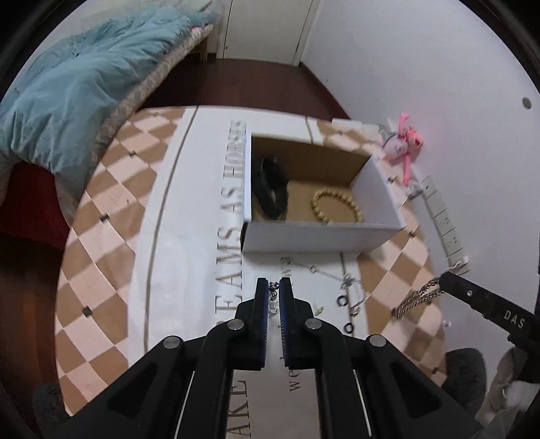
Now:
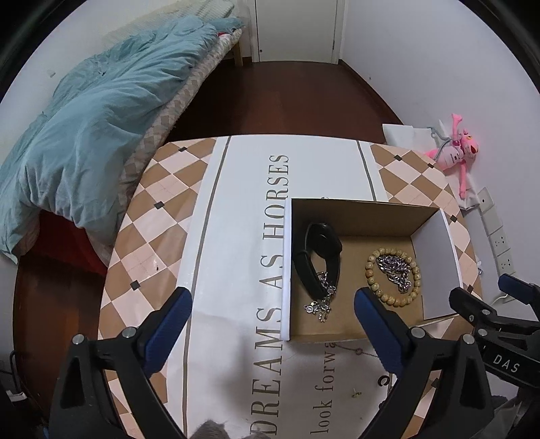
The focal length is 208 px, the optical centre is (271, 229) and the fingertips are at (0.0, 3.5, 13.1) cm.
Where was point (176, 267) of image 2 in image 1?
[145, 199]
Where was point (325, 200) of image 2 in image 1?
[277, 137]
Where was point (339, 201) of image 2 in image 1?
[288, 140]
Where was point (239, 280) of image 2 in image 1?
[201, 208]
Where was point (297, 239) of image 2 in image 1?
[255, 164]
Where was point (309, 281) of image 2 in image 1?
[264, 196]
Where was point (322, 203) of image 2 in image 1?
[274, 140]
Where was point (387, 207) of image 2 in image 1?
[329, 151]
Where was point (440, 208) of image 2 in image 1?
[372, 156]
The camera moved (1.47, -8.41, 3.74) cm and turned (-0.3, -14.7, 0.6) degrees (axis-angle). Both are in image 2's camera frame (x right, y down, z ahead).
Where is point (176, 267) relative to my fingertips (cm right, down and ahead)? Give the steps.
Match in image 1: (145, 199)
Lens distortion: too large to triangulate
Estimated depth ≈ 22.6 cm
Right of the camera ≈ -11.3 cm
Down from the camera ≈ 4.5 cm
From the fingertips = (right, down, depth) − fingertips = (-11.3, 4.5, 22.6) − (0.0, 3.5, 13.1) = (-11.3, 1.0, 9.5) cm
Between the fingers? no
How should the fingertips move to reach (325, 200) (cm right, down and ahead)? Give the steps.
Match in image 1: (277, 137)
Lens distortion: too large to triangulate
Estimated depth ≈ 18.0 cm
Right of the camera ≈ 4.9 cm
Down from the camera ≈ -2.6 cm
From the fingertips = (right, down, depth) − fingertips = (4.9, -2.6, 18.0) − (0.0, 3.5, 13.1) = (4.9, -6.1, 4.9) cm
Between the fingers? no
